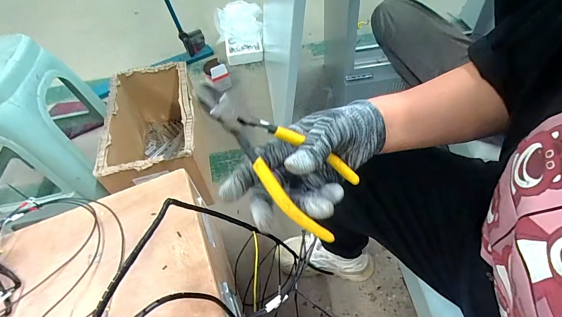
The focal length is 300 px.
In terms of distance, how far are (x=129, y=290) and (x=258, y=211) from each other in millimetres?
397

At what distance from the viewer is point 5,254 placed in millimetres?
569

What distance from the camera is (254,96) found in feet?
4.80

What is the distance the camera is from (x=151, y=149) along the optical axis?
42.87 inches

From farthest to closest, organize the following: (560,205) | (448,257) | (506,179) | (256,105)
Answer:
(256,105) > (448,257) > (506,179) > (560,205)

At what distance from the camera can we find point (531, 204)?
0.21 m

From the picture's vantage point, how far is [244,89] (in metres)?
1.44

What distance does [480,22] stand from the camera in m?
1.24

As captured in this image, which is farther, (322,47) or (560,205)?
(322,47)

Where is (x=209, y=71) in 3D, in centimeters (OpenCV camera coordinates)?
(-31.6, -38.4, 131.1)

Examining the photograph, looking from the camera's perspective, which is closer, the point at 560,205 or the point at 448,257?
the point at 560,205

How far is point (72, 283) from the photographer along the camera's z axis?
1.701 ft

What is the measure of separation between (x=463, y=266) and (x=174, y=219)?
48.9 centimetres

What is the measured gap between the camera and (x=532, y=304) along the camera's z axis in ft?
0.63

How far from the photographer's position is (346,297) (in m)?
0.73

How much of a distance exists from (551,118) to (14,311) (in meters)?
0.75

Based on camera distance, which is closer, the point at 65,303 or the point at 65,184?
the point at 65,303

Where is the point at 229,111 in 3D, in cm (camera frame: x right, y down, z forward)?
(-4.0, -3.6, 23.1)

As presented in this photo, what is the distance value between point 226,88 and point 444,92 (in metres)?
1.10

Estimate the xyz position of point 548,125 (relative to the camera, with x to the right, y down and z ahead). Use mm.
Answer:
(190, -23, 211)

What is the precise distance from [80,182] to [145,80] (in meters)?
0.40

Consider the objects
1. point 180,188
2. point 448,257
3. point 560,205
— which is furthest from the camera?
point 180,188

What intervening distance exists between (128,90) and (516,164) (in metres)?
1.07
